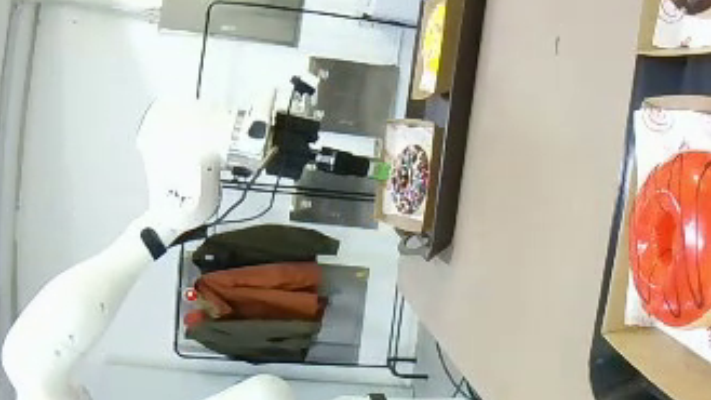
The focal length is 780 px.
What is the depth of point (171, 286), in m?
4.33
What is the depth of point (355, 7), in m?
4.32
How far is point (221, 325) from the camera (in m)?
4.18
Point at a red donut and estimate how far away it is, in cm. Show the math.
Location: (694, 223)
Edge pixels: (695, 152), (695, 325)
Size in pixels = 325 - 152 = 173 px
True size ≈ 8.7 cm
Distance = focal length * true size / size in pixels = 780 * 8.7 / 173 = 39.2 cm
